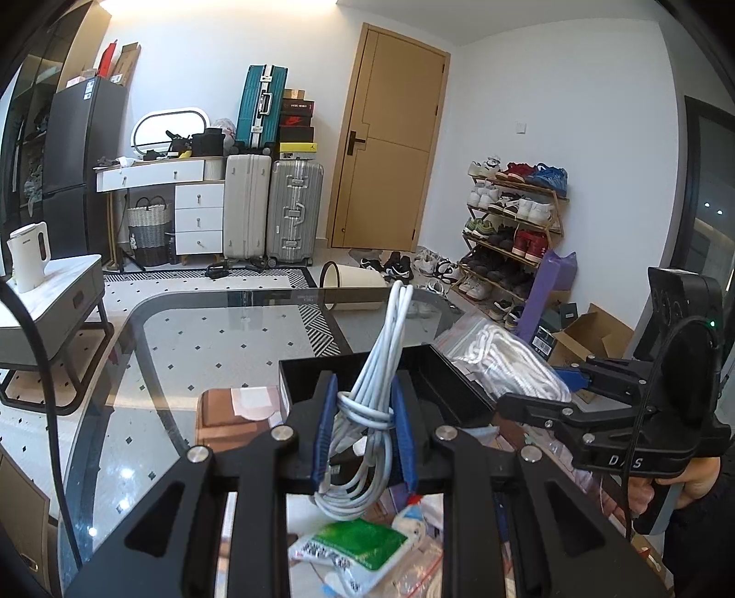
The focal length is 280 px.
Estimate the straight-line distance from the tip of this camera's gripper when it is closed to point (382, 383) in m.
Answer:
0.020

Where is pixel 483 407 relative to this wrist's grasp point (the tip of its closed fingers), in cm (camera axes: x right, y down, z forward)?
(11.2, 6.2, 11.0)

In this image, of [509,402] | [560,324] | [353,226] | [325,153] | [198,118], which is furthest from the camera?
[353,226]

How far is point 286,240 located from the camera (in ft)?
5.948

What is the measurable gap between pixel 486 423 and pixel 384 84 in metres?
2.637

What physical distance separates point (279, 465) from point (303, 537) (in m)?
0.162

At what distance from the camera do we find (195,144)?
1.349 m

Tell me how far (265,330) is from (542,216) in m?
1.489

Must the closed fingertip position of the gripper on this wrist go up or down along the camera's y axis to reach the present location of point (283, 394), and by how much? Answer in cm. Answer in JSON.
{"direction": "down", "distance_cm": 4.5}

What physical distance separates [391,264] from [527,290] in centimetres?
98.6

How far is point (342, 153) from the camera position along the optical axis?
2121mm

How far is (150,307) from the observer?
1.379 feet

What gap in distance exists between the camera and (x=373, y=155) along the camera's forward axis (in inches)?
87.54

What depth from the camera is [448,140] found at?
2201mm

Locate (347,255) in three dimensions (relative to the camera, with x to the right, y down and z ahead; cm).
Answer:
(-16.0, -42.7, 237.5)

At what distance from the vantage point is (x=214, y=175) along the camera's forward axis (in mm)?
1482

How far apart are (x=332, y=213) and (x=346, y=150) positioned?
22.31 inches

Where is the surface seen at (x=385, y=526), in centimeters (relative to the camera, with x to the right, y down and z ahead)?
(1.4, 16.1, 15.9)

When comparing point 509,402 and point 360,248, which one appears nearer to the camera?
point 509,402

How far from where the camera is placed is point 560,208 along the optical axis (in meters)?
1.357

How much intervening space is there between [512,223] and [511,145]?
25.07 inches

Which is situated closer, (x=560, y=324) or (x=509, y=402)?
(x=509, y=402)

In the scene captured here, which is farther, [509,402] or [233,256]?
[233,256]

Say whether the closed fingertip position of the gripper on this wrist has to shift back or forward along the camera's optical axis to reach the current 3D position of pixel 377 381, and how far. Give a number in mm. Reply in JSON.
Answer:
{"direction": "back", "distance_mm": 18}

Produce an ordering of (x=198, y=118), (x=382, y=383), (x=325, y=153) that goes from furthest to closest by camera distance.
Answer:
(x=325, y=153), (x=198, y=118), (x=382, y=383)

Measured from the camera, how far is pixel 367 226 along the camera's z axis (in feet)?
8.329

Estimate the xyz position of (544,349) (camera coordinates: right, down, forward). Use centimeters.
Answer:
(93.6, 23.1, 126.3)
